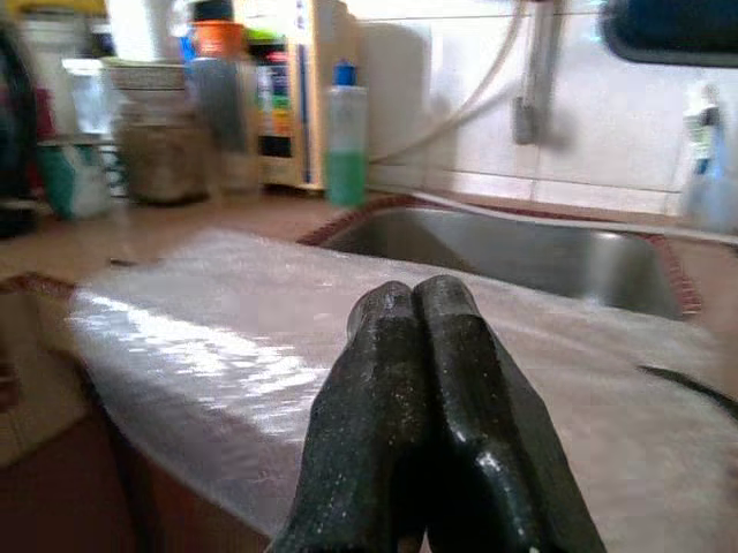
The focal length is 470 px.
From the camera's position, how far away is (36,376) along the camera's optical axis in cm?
46.7

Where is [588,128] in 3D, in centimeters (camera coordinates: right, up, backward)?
(33.5, 21.8, -70.1)

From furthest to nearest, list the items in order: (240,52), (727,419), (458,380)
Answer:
(240,52) → (727,419) → (458,380)

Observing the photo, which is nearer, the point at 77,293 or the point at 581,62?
the point at 77,293

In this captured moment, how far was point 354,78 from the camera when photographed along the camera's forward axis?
0.659 meters

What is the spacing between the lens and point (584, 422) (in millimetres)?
255

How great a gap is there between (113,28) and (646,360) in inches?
36.41

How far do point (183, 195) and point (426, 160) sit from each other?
16.01 inches

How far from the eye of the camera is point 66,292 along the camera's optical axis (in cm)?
42.8

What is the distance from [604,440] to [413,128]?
25.87 inches

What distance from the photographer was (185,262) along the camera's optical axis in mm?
450

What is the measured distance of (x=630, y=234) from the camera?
628 millimetres

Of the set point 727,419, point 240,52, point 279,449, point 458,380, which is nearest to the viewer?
point 458,380

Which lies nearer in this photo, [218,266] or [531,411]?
[531,411]

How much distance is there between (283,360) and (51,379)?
321 millimetres

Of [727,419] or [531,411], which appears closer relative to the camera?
[531,411]

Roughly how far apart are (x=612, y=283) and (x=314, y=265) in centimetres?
44.8

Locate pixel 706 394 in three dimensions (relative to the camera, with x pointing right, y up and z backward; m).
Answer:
(0.204, -0.074, -0.277)

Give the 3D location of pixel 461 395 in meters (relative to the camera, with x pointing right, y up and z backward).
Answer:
(0.012, -0.016, -0.060)

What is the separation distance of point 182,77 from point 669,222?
72.8 cm

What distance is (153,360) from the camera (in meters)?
0.360

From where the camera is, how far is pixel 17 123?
0.497 meters

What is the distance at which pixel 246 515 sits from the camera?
45.5cm
